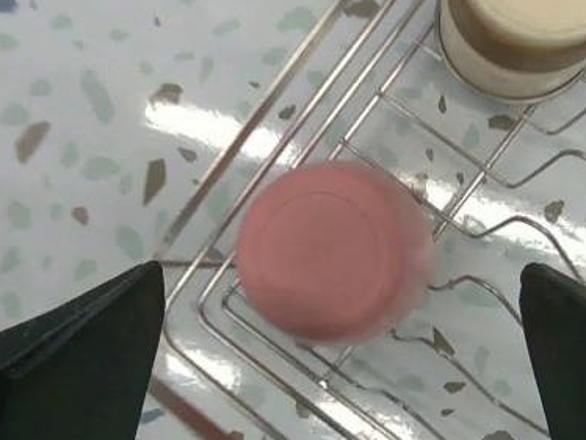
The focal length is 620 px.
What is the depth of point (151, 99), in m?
0.332
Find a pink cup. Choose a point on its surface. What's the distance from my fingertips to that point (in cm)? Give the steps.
Where the fingertips would meet: pixel (340, 279), depth ≈ 14.9 cm
Pink cup: pixel (336, 246), depth ≈ 18.7 cm
Forward = object depth − fingertip depth = 18.7 − 14.9 = 3.8 cm
Right of the fingertips ≈ -0.2 cm
Down from the fingertips ≈ -0.5 cm
Total distance = √(forward² + right² + down²) = √(3.8² + (-0.2)² + (-0.5)²) = 3.8 cm
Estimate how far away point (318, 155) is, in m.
0.324
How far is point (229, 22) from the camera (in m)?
0.328
